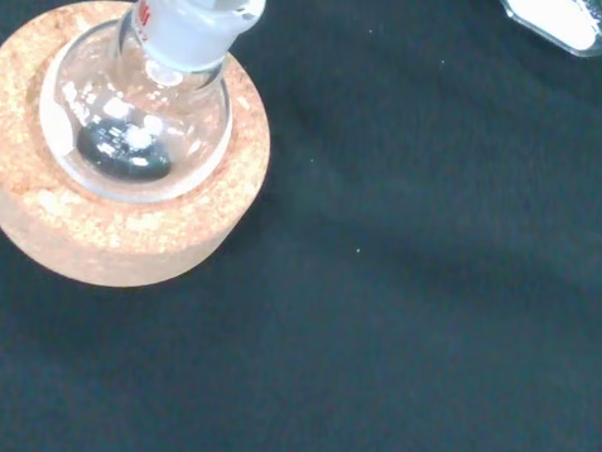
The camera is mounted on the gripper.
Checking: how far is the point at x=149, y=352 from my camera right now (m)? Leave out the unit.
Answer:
0.222
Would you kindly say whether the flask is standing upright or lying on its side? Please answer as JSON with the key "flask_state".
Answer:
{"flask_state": "upright"}
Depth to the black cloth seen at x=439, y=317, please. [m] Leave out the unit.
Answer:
0.261
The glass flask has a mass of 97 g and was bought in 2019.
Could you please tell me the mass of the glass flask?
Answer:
The glass flask has a mass of 97 g.
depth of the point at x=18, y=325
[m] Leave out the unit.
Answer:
0.212
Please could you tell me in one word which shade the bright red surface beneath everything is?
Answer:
Black
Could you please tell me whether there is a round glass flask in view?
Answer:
Yes, there is.
